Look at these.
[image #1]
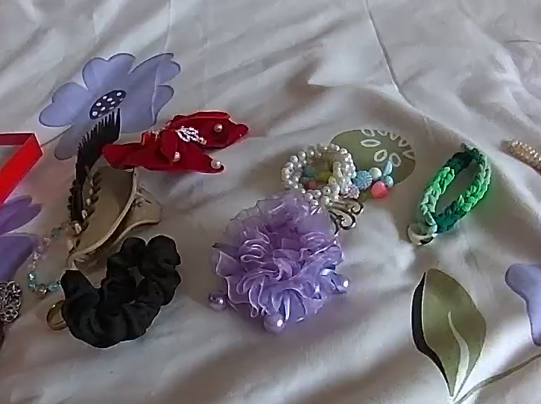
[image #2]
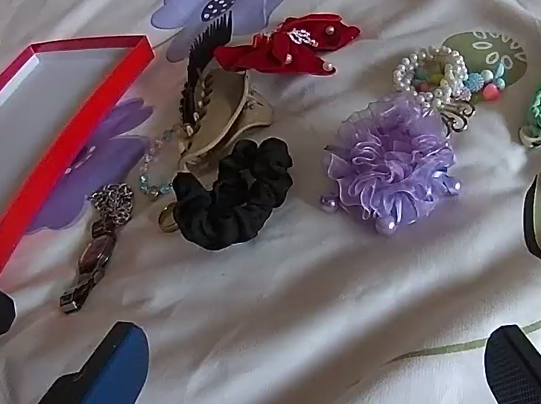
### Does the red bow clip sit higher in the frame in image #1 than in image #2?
No.

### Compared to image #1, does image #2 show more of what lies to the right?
No.

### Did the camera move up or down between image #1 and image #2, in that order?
Down.

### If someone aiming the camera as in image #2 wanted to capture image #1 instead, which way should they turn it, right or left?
Right.

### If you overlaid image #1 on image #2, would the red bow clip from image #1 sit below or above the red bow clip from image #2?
Below.

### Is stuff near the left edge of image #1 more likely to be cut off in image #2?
No.

